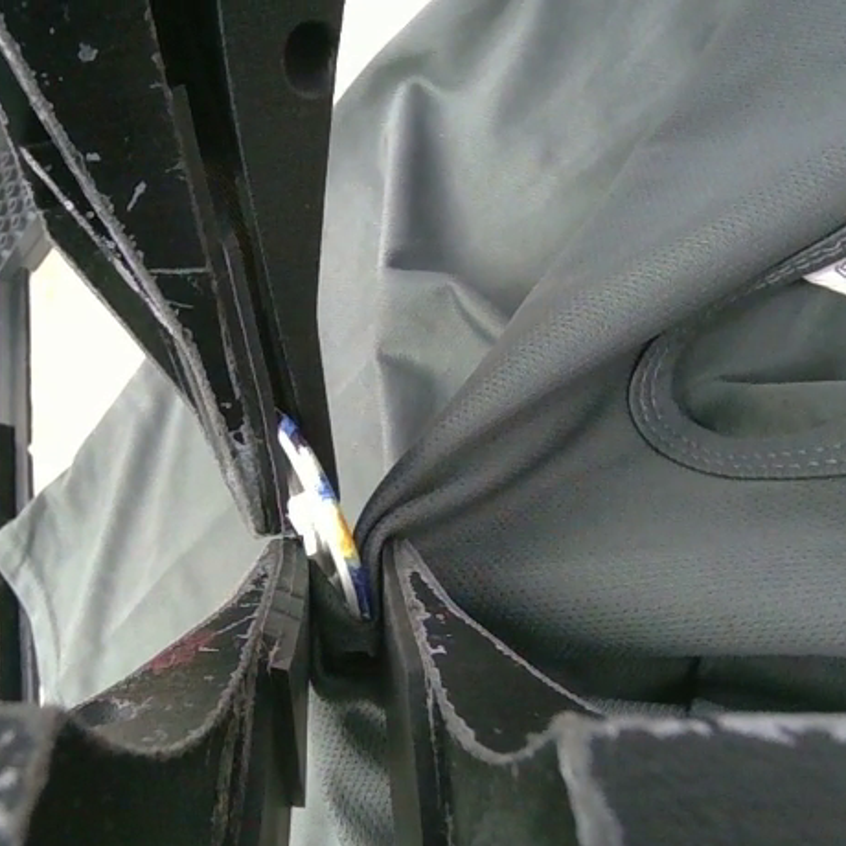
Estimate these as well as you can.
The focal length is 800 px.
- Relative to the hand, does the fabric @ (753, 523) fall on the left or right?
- The answer is right.
